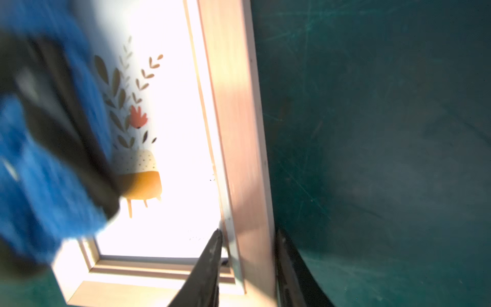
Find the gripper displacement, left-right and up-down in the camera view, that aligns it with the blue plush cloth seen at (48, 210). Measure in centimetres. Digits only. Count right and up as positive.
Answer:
-8.6, 3.3
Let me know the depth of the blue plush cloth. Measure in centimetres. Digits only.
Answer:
7.5
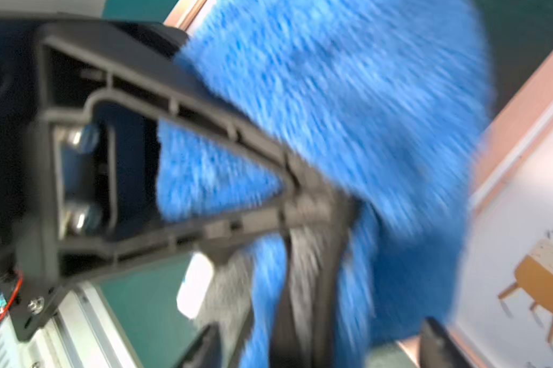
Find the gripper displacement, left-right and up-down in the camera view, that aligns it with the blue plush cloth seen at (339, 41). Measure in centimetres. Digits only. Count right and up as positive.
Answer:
0.6, 7.5
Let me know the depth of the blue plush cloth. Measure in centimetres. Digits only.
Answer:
7.7
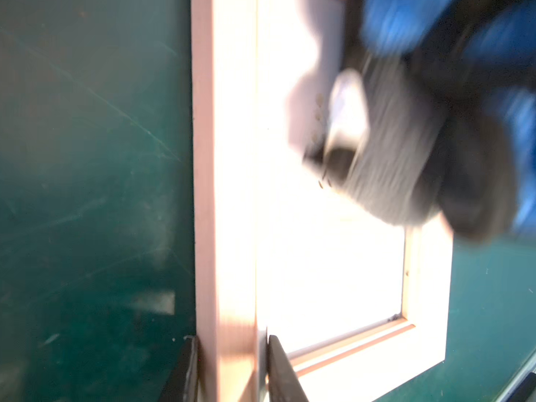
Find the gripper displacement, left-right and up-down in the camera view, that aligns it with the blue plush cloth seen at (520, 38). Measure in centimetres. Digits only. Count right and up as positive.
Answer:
7.2, 9.2
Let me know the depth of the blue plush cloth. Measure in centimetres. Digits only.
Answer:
6.1
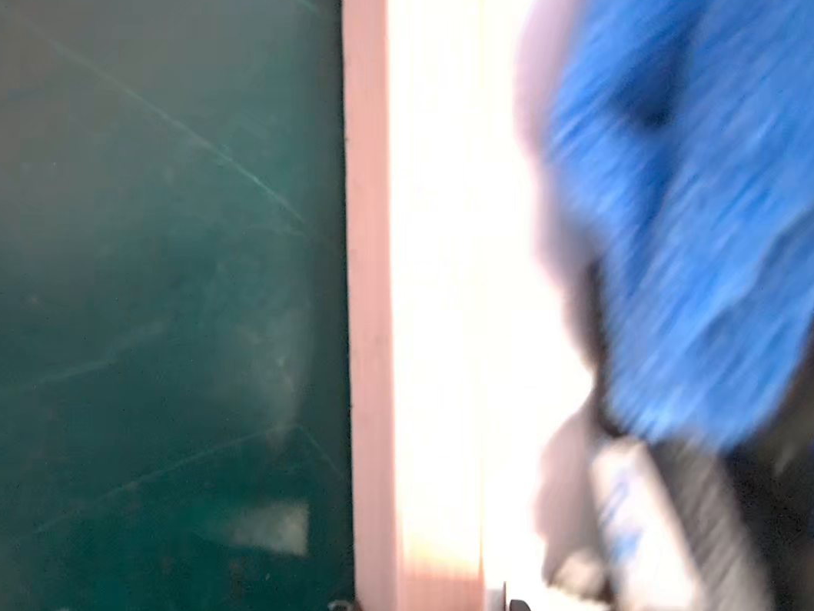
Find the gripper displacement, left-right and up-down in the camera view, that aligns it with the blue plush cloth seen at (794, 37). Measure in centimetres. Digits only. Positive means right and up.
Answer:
4.8, 8.6
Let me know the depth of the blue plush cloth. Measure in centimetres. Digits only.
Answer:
6.8
